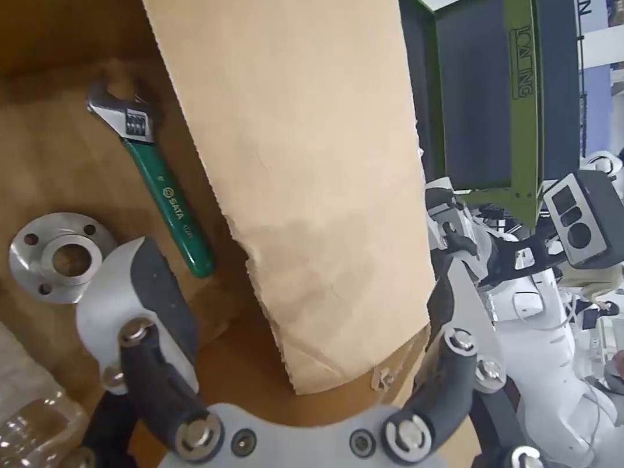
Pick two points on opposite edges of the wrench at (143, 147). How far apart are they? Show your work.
Actual size ≈ 14.0 cm
Opposite edges: (100, 79), (211, 252)
Size in pixels = √((211 − 100)² + (252 − 79)²) = 206 px
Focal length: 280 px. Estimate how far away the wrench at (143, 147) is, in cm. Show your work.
Distance = focal length × actual size ÷ size in pixels = 280 × 14.0 ÷ 206 = 19.0 cm
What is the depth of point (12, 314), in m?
0.151
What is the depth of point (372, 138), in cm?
14.2
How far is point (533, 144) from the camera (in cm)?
67.8
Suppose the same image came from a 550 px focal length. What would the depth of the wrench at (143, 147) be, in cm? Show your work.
Distance = focal length × actual size ÷ size in pixels = 550 × 14.0 ÷ 206 = 37.4 cm
